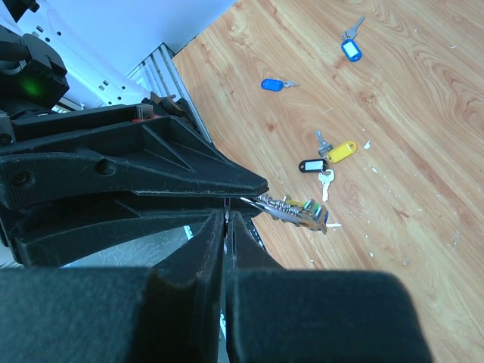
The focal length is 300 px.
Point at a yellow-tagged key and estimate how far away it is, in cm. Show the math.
Position in the image: (346, 149)
Edge pixels: (328, 159), (355, 144)
Span in the image = √((355 − 328)² + (159 − 144)²) = 31 px
True span ≈ 4.8 cm
Depth = focal length × true span / span in the image = 300 × 4.8 / 31 = 46.5 cm
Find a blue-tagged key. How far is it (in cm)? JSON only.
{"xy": [271, 85], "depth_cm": 57.3}
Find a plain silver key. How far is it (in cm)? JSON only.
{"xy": [350, 34], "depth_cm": 52.6}
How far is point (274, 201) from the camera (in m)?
0.17
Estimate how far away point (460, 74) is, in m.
0.43
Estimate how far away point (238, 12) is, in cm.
67.8
